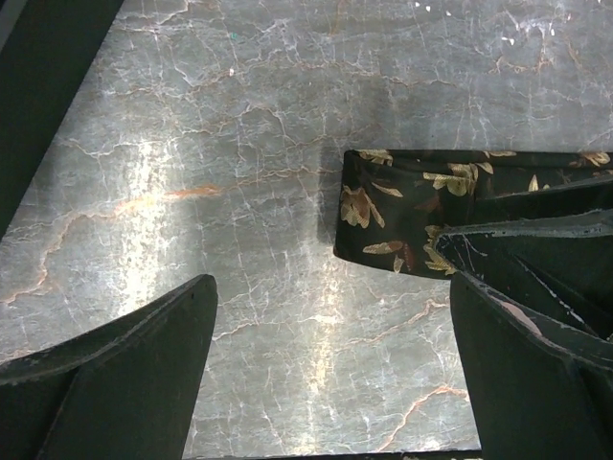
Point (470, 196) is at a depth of 7.9 in.
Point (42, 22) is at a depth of 6.0 in.
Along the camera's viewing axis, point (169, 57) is 8.6 in out.
